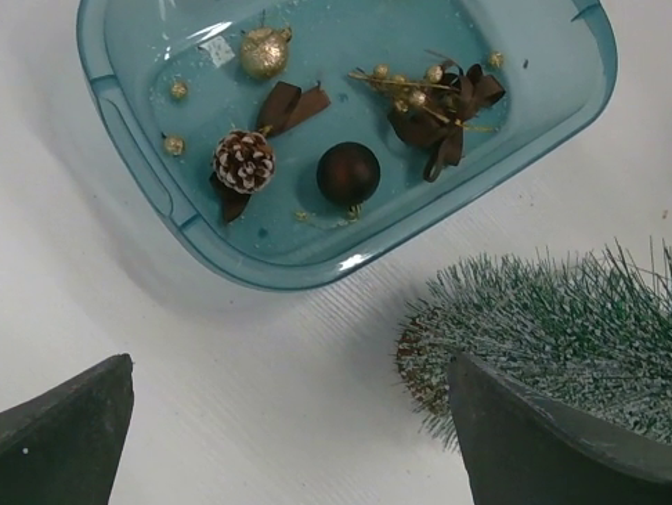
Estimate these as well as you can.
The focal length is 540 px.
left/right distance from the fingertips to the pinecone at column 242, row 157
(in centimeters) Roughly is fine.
left 3cm
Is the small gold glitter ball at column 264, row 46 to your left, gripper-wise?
yes
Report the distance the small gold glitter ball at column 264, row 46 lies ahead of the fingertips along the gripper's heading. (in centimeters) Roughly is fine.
around 32cm
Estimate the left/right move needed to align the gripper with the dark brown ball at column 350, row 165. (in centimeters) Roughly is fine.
right 4cm
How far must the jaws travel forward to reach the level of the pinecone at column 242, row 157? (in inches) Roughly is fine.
around 9in
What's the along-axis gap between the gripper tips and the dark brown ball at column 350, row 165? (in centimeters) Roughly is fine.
around 24cm
